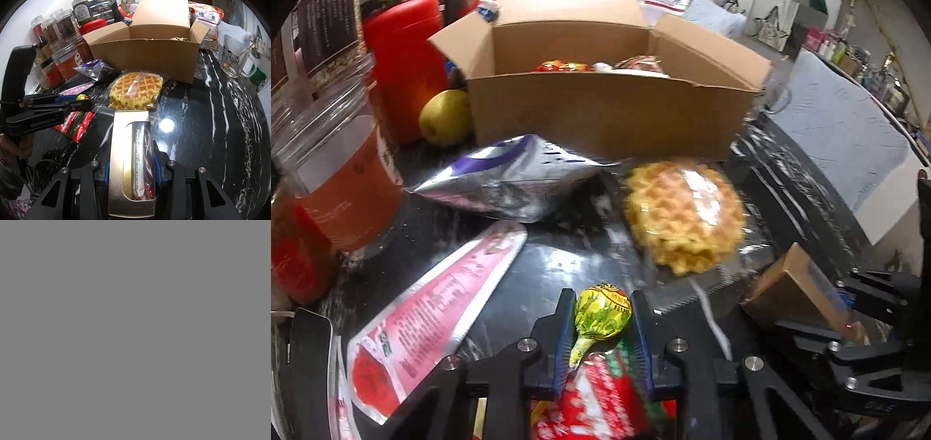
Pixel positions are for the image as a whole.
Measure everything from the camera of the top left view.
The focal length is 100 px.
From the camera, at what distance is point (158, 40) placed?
0.131 meters

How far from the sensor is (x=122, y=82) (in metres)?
0.172

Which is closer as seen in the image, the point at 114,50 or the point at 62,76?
the point at 114,50

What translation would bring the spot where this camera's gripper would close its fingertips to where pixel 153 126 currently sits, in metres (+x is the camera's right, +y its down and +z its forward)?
(0.027, -0.021, 0.015)

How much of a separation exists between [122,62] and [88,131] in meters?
0.154

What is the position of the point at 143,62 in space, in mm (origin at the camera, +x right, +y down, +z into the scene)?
(20, -103, 182)

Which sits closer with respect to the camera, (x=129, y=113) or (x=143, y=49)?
(x=129, y=113)

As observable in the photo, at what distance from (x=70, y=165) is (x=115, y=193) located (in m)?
0.104

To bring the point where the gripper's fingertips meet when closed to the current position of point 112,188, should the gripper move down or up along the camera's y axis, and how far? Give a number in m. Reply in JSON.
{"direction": "down", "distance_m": 0.022}

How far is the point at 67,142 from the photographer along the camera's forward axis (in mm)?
150

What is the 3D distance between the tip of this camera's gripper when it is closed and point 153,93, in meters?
0.075

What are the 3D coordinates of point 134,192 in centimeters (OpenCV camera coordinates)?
(0.1, 6.0, 6.5)

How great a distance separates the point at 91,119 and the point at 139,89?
3.72 inches

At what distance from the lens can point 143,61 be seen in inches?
7.11

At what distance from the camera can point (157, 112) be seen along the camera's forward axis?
6.15 inches

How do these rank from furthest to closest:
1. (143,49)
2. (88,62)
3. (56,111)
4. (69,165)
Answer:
(88,62), (143,49), (69,165), (56,111)

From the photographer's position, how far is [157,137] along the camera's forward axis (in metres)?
0.134

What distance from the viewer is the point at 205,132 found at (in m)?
0.123

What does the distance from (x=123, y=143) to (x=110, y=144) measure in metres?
0.057

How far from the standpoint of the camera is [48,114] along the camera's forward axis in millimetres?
88

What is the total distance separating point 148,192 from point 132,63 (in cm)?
21.3

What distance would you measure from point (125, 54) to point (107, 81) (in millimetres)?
78

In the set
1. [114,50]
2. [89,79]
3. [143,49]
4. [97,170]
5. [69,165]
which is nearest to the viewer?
[97,170]

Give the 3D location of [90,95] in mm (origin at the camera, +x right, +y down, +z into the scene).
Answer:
(-94, -45, 212)

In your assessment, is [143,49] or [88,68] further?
[88,68]

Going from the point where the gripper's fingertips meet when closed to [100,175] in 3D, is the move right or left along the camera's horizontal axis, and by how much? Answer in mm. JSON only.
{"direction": "left", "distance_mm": 26}

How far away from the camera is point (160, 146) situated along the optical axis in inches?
4.96
